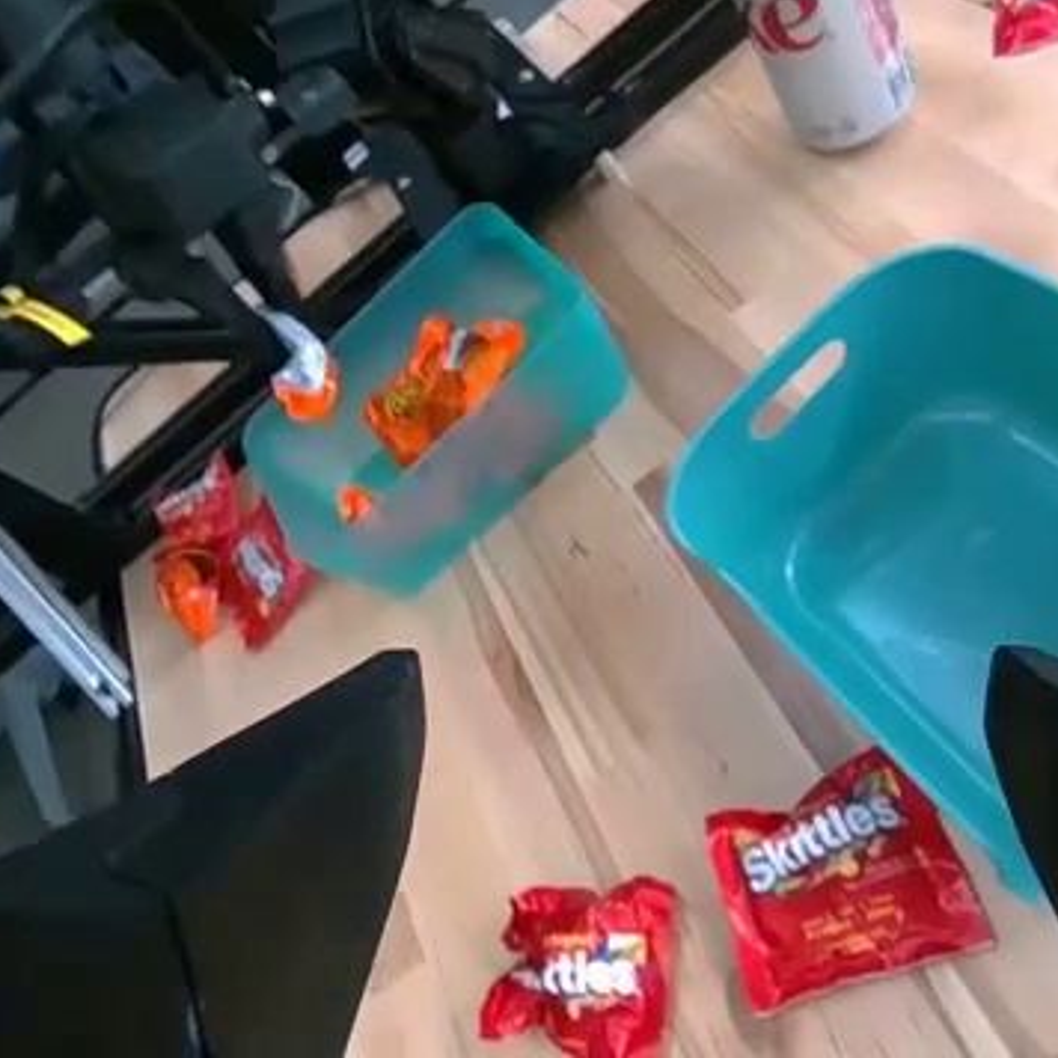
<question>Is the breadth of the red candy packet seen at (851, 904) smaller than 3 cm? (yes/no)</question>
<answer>no</answer>
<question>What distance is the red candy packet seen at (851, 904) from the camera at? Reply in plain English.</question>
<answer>Its depth is about 32.1 cm.</answer>
